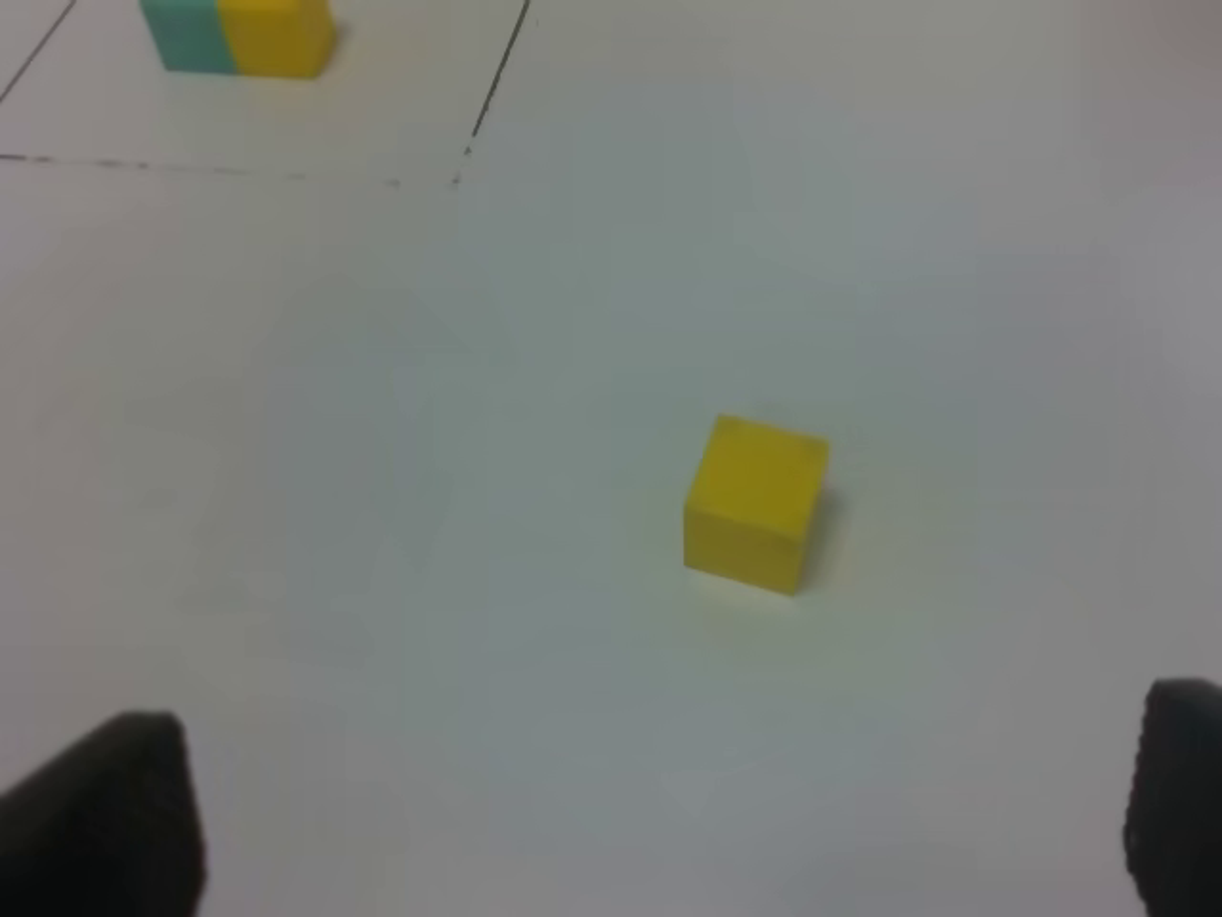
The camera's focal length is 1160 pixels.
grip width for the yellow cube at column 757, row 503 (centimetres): 4.0
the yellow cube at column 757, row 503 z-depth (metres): 0.374
